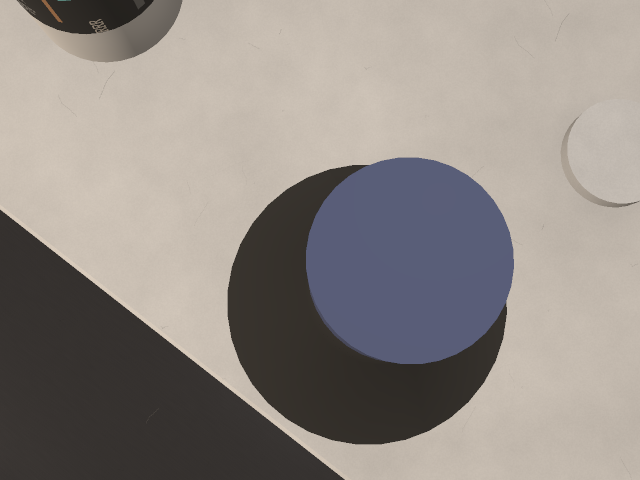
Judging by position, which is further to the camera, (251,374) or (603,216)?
(603,216)

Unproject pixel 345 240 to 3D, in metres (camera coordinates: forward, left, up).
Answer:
(0.129, -0.004, 0.000)

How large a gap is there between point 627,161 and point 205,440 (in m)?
0.77

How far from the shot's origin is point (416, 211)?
13.0cm

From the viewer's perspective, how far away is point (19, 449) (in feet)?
3.55

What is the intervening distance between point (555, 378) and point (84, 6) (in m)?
0.27

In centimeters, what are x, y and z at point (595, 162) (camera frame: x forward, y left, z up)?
(42.5, -13.1, 3.7)

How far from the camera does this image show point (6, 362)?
1095 millimetres

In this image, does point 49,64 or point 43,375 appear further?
point 43,375

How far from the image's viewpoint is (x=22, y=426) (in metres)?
1.08

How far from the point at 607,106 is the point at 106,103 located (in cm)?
24.3

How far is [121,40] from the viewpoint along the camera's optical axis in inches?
16.49

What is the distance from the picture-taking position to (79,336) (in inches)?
43.25

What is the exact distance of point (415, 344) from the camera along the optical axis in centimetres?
12.8

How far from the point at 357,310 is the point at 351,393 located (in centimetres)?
8.3

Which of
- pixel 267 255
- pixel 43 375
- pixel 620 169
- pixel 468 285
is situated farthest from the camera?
pixel 43 375

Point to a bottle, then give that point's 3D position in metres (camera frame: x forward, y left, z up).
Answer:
(380, 290), at (0.128, -0.009, -0.007)

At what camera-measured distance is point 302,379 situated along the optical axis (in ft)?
0.70
